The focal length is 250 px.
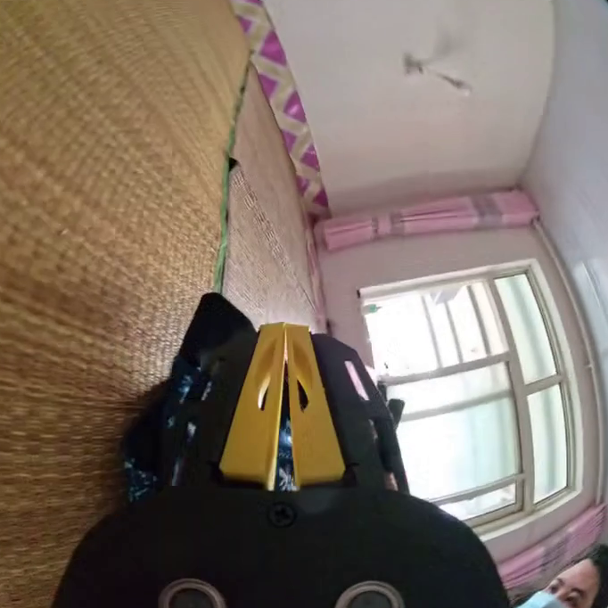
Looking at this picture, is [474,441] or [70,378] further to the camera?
[474,441]

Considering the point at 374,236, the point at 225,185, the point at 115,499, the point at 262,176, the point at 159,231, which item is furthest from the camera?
the point at 374,236

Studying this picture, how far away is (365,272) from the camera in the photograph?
2.185 metres

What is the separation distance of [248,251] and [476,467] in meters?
2.346

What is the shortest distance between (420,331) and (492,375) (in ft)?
2.524

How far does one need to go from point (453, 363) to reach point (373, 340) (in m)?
0.736

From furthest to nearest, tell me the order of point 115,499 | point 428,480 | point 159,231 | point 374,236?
point 374,236
point 428,480
point 159,231
point 115,499

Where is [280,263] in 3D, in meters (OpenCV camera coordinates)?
(-0.073, -0.126, 0.778)

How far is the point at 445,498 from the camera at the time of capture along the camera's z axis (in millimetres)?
1475

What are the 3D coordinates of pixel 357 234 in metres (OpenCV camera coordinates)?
(0.475, -0.626, 2.196)

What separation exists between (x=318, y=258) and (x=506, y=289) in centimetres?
188.3

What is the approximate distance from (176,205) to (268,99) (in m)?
1.588

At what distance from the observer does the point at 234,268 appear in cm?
40.8

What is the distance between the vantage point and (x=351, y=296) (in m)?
2.139

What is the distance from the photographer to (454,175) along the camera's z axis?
1.978 meters

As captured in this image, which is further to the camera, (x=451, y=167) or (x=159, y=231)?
(x=451, y=167)

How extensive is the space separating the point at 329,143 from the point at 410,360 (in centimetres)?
185.4

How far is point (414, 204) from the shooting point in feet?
7.522

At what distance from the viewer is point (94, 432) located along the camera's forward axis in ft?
0.367

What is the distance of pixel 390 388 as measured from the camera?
1.943m

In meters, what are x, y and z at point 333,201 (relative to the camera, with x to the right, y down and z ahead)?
(0.285, -0.965, 2.268)

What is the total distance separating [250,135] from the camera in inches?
28.29

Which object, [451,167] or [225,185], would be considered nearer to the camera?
[225,185]
